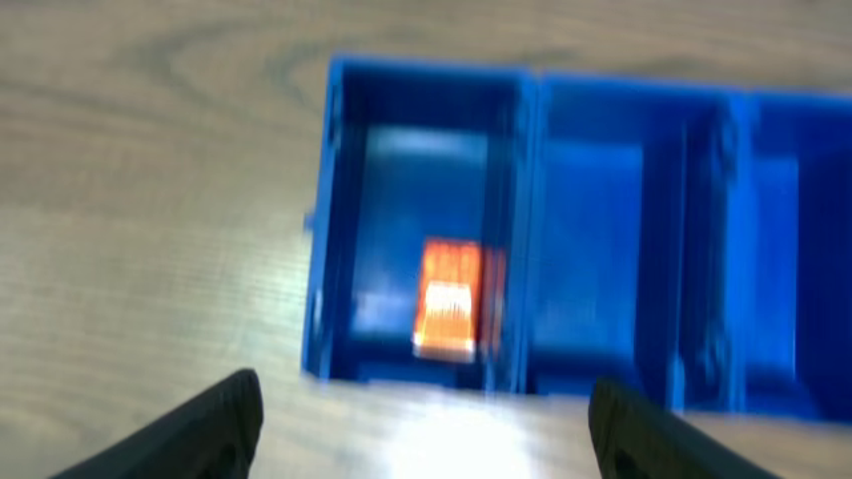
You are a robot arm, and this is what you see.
What's the approach distance from the fingertips to the sorted orange candy seen at column 451, row 300 (meters)? 0.142 meters
Is the gripper lined up with the sorted orange candy seen at column 451, row 300 to within 0.03 meters? Write 1 for yes and 0 for no. 0
